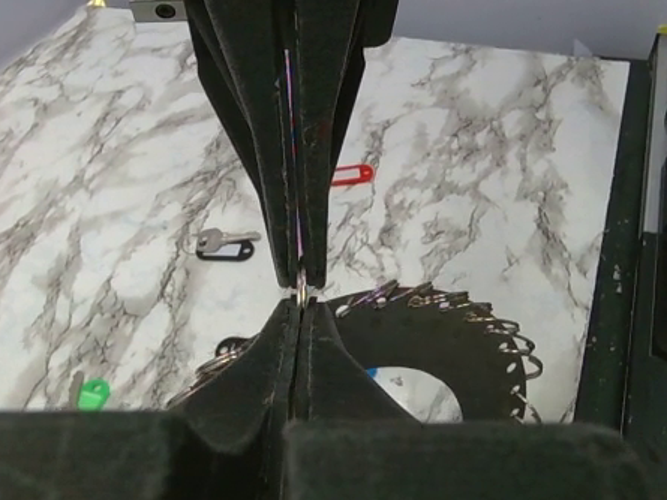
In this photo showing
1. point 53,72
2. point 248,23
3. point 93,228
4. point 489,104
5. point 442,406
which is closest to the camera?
point 248,23

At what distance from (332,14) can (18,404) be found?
386mm

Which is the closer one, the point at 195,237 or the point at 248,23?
the point at 248,23

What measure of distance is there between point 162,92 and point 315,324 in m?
0.584

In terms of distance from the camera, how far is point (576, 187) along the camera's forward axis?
482 mm

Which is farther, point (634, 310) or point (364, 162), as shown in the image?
point (364, 162)

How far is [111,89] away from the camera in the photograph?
2.176 ft

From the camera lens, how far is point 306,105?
13.2 centimetres

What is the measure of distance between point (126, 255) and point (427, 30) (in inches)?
17.62

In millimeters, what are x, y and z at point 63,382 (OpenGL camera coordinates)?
(-190, -93, -410)

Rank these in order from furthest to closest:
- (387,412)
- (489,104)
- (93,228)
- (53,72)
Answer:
1. (53,72)
2. (489,104)
3. (93,228)
4. (387,412)

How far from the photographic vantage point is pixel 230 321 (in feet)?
1.412

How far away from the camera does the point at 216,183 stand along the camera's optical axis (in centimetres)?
53.3

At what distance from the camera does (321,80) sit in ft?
0.427

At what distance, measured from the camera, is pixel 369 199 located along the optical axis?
1.637 ft

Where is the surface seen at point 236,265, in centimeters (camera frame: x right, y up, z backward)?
(-7.7, -1.2, -46.6)

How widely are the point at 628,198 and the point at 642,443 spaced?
0.209 metres

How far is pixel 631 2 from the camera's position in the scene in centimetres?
60.1

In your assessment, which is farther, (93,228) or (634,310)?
(93,228)

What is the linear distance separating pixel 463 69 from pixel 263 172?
1.730 ft

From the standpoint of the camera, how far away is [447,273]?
17.27 inches

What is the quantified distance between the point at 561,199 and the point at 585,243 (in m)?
0.048

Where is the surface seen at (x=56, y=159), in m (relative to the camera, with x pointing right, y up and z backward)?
(-0.279, 0.091, -0.585)
